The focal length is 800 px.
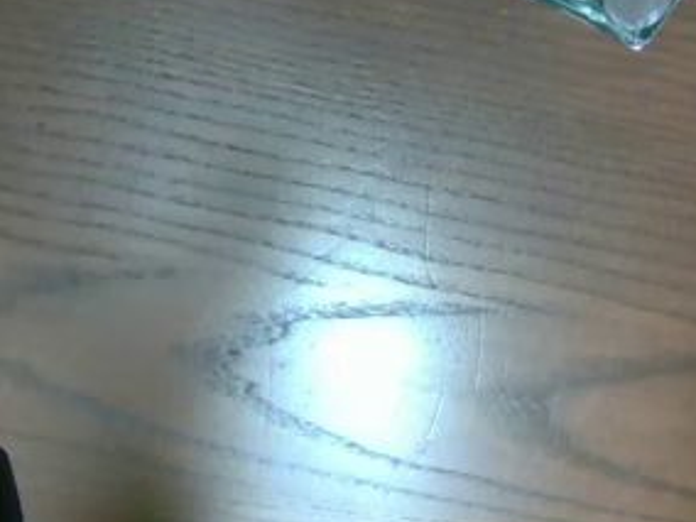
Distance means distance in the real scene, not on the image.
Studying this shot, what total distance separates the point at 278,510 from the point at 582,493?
0.390 feet

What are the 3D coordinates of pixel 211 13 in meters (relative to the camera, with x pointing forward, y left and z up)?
(0.225, 0.038, 0.070)

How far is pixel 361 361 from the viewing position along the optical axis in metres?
0.283

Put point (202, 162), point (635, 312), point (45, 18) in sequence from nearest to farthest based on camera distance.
1. point (45, 18)
2. point (202, 162)
3. point (635, 312)

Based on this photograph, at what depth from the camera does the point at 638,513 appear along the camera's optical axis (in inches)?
12.44

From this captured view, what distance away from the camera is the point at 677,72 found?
22.9 centimetres

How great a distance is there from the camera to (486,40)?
226mm

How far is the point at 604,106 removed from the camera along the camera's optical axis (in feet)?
0.770

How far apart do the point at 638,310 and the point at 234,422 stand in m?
0.150

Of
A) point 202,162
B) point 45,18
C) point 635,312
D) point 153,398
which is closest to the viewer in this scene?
point 45,18

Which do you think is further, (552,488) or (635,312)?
(552,488)

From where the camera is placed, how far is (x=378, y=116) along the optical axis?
23.9 centimetres

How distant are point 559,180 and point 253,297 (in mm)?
108

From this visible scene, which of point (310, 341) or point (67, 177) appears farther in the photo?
point (310, 341)

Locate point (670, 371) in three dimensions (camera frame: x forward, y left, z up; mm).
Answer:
(281, -116, -40)

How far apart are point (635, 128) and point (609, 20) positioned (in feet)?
0.163

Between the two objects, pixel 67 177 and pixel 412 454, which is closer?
pixel 67 177

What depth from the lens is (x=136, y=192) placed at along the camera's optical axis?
0.830 feet

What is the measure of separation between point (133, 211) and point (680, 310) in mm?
186

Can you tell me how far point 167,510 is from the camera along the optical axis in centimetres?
32.0

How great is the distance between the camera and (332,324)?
0.276 metres

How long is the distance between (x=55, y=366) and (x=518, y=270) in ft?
0.538

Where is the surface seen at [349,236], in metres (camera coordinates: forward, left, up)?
(0.259, -0.001, 0.008)
